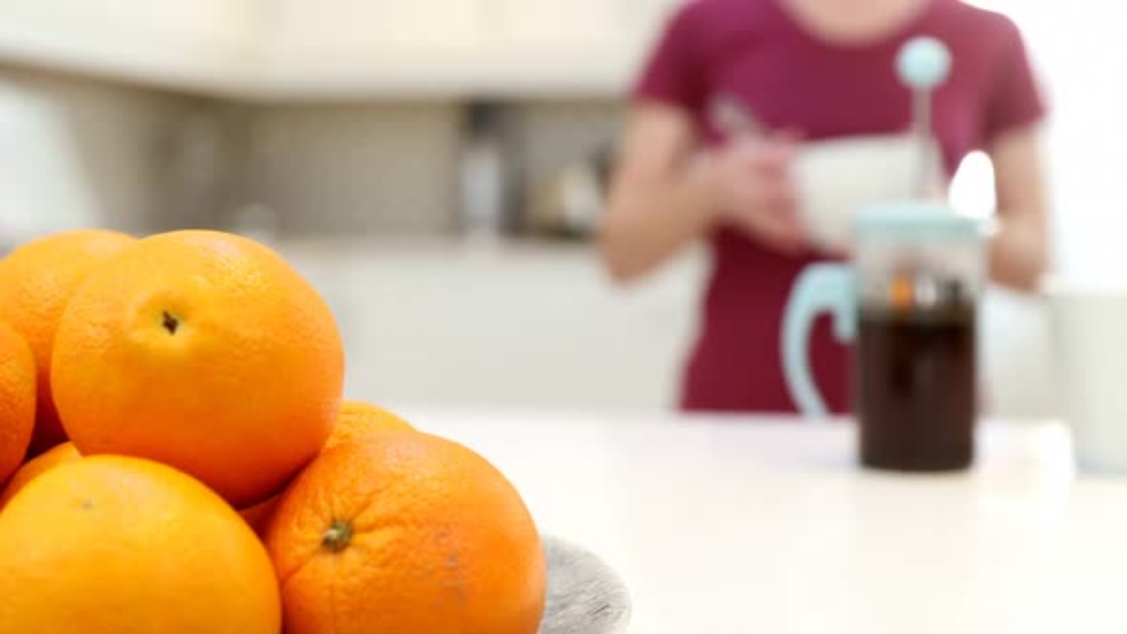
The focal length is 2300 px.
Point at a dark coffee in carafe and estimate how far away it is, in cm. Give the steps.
Location: (917, 386)
Opposite edges: (914, 470), (919, 308)
Size in pixels = sqrt((919 - 914)**2 + (470 - 308)**2) = 162 px
Actual size ~ 11.0 cm
Distance = focal length * actual size / size in pixels = 2300 * 11.0 / 162 = 156.2 cm
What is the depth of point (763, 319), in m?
2.199
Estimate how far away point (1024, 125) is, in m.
2.218
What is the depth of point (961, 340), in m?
1.550
